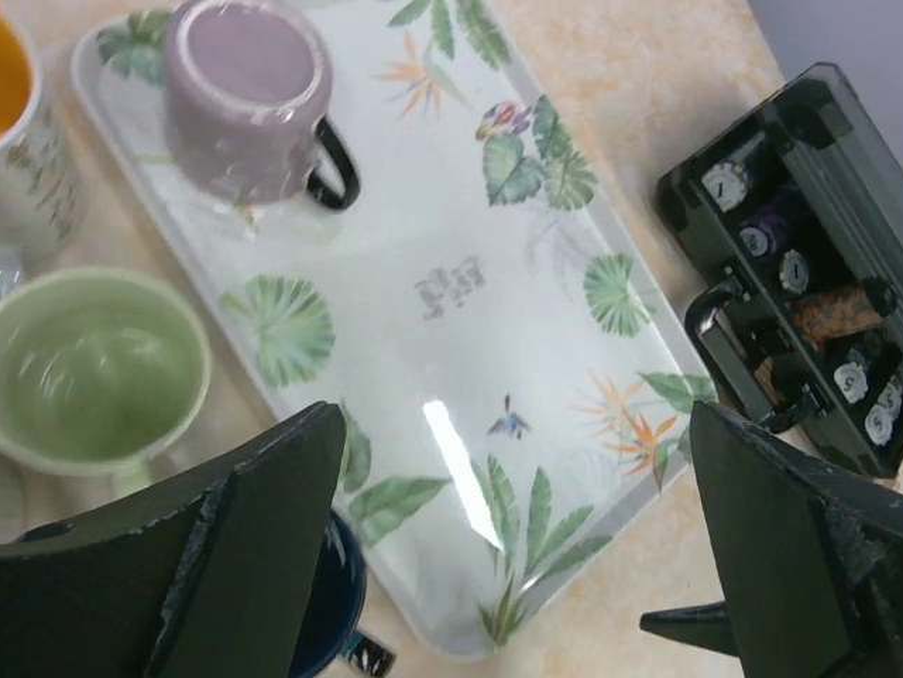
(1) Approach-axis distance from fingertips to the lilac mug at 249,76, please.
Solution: Something like 22.2 centimeters.
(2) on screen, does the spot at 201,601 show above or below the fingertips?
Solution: The spot at 201,601 appears below the fingertips in the picture.
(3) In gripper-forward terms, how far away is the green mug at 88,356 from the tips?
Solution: 12.0 centimeters.
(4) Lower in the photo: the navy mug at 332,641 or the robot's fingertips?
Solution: In the photo, the navy mug at 332,641 appears lower than the robot's fingertips.
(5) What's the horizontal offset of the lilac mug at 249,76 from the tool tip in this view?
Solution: Should be 13.8 centimeters to the left.
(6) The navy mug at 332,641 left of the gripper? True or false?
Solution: true
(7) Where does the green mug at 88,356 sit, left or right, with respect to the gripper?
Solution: Left, that's it.
